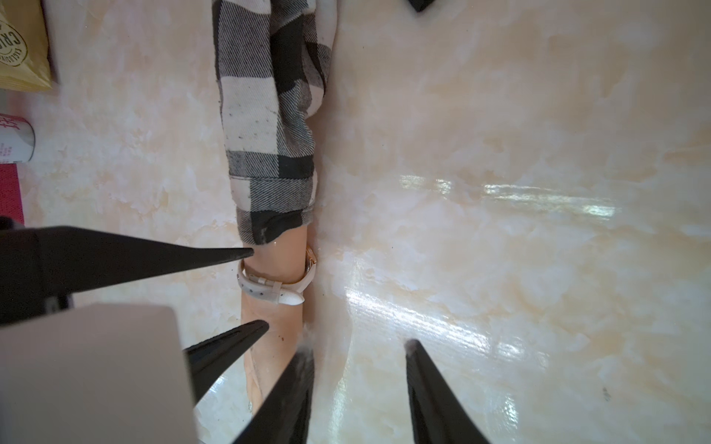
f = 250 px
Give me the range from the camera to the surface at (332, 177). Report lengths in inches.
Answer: 7.4 inches.
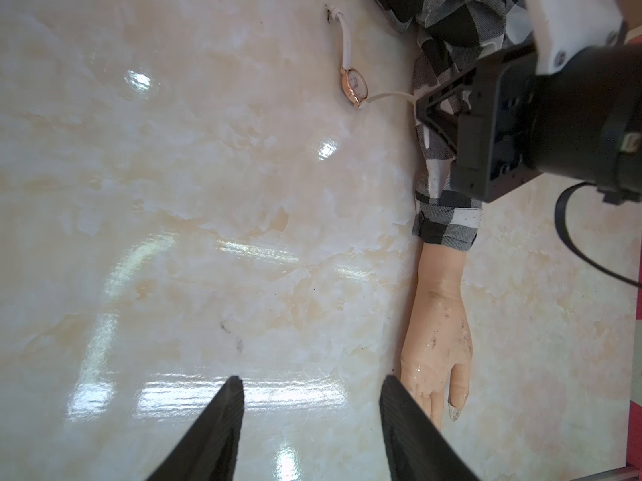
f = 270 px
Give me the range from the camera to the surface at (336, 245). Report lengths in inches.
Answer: 10.2 inches.
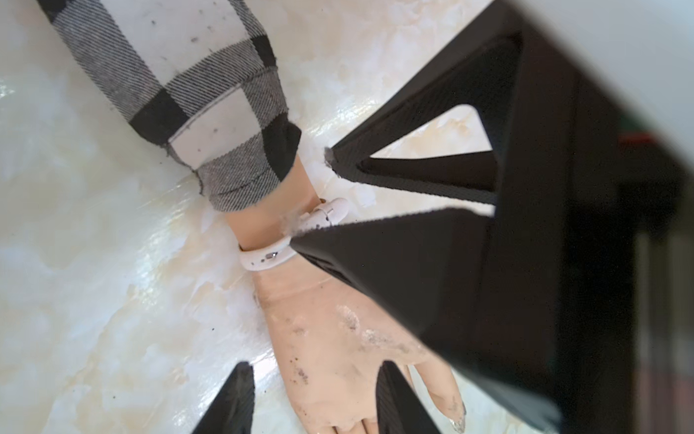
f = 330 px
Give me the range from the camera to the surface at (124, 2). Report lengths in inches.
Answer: 4.0 inches.
